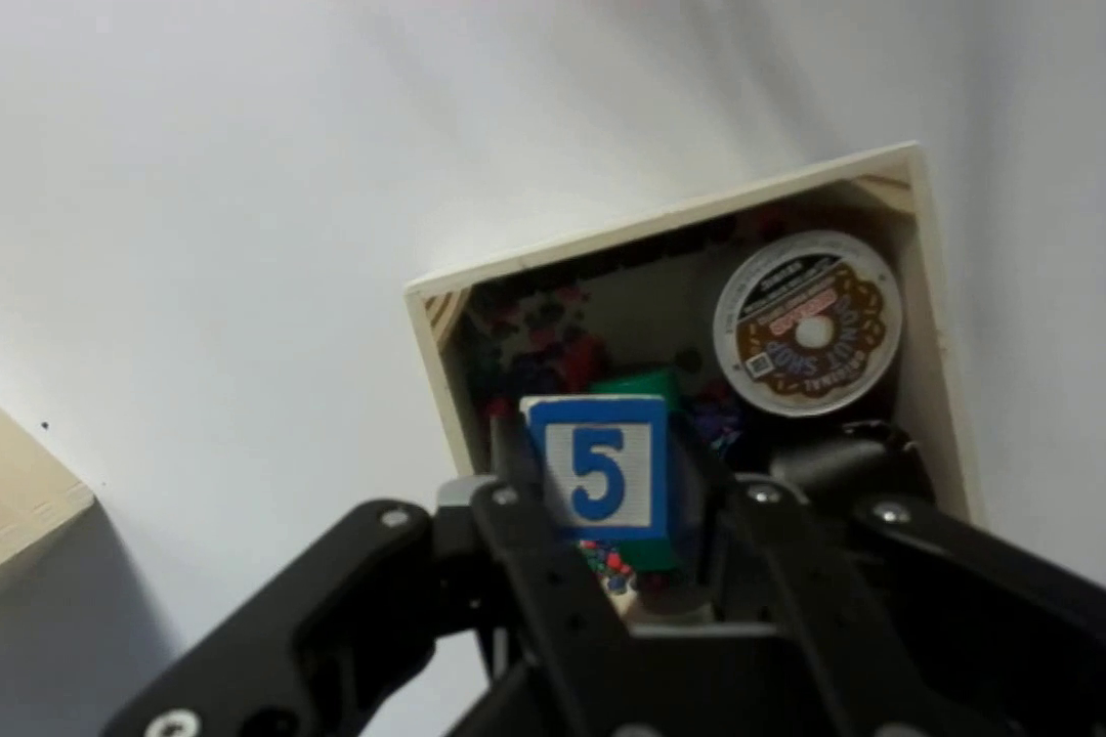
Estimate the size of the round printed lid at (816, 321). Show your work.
True size ~ 4.8 cm
Endpoints: (717, 354), (898, 294)
Size in the image = sqrt((898 - 717)**2 + (354 - 294)**2) = 191 px
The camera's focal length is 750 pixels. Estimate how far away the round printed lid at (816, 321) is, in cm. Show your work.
Depth = focal length * true size / size in the image = 750 * 4.8 / 191 = 18.8 cm
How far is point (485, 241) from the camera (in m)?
0.248
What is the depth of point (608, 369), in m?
0.247
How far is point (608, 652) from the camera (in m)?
0.083
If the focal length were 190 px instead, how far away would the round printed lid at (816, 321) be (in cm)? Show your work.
Depth = focal length * true size / size in the image = 190 * 4.8 / 191 = 4.8 cm
